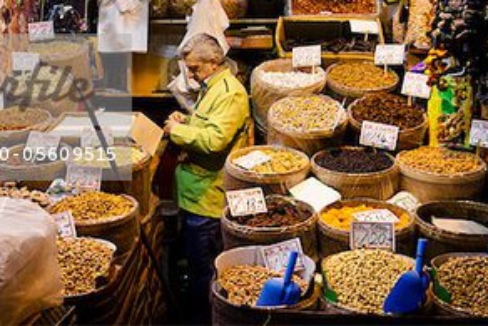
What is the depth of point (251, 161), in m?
3.250
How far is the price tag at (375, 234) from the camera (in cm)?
259.8
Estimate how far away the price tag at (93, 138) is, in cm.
350.1
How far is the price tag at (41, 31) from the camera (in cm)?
469.9
